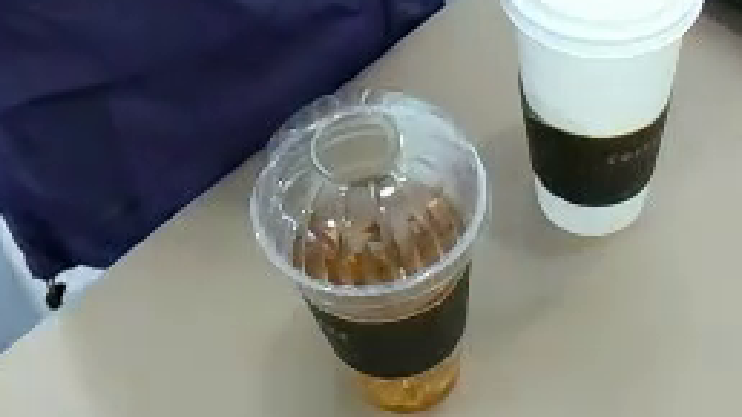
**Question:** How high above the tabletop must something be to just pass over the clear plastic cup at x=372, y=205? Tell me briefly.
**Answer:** It reaches 0.171 meters.

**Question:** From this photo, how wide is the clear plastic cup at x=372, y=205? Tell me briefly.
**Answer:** My estimate is 0.083 meters.

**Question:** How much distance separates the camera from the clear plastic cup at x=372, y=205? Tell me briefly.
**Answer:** Roughly 0.388 meters from the viewpoint.

